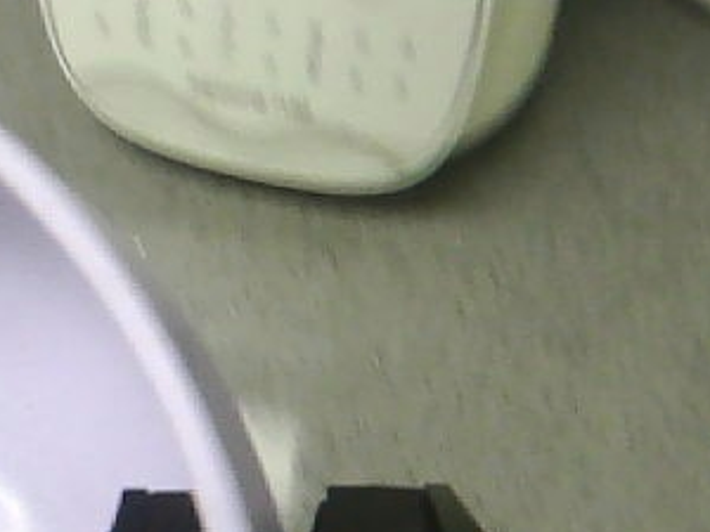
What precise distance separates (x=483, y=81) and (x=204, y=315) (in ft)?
0.437

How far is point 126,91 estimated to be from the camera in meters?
0.429

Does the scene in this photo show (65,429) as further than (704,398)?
No

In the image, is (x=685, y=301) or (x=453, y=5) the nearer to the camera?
(x=453, y=5)

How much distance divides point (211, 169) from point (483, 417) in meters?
0.153

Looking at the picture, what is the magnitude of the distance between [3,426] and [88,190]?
0.328 meters

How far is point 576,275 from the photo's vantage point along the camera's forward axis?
463 mm

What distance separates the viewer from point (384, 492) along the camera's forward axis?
116mm

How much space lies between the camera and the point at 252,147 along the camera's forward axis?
1.424 ft

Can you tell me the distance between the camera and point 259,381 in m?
0.420

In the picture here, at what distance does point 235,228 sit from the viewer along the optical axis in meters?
0.463

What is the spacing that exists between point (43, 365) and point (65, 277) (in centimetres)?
1.6

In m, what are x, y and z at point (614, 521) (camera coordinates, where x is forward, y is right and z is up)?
(0.397, 0.086, -0.085)

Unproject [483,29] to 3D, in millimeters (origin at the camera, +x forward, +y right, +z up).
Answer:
(381, 42, 76)

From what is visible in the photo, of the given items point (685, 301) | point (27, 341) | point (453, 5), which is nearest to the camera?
point (27, 341)

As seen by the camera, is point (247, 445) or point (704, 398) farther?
point (704, 398)

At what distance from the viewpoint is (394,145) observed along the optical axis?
420 millimetres

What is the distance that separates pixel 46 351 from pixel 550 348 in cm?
32.0

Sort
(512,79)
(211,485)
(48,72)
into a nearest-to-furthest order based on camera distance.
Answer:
(211,485)
(512,79)
(48,72)

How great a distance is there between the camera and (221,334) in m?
0.431

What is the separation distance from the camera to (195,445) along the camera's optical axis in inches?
3.60

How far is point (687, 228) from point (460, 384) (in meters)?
0.127

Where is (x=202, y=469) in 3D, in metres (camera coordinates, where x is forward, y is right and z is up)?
(0.091, -0.012, -0.016)
